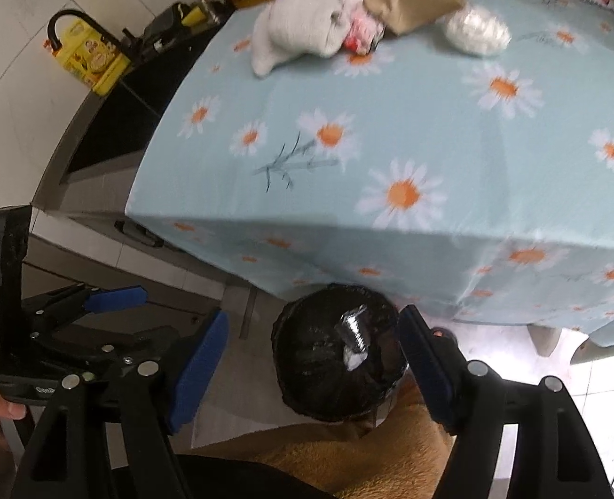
> How far away does the small red-and-white wrapper at [363, 32] sit from the point where this was shot in mm?
199 millimetres
> How far away does the worktop at [479, 218] sit from the point where this was shot in mm?
147 millimetres
> How far away does pixel [303, 202] sit from the point where this was shot in mm?
195 millimetres
> How far away does the bin at [337, 359] sit from the point where this was shot in mm?
578 millimetres
